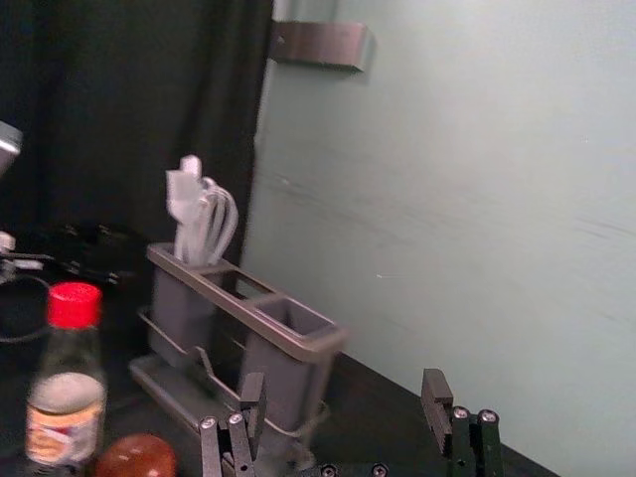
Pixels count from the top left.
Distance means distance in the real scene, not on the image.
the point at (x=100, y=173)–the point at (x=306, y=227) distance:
49 cm
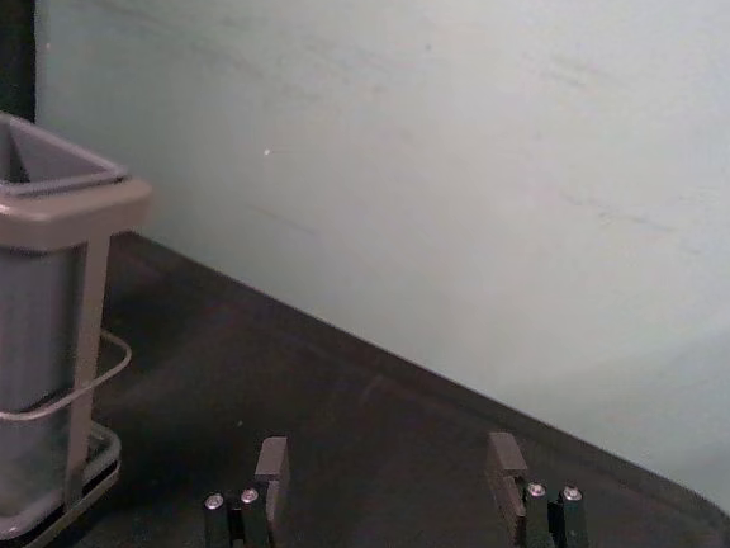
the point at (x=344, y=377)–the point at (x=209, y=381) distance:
10 cm
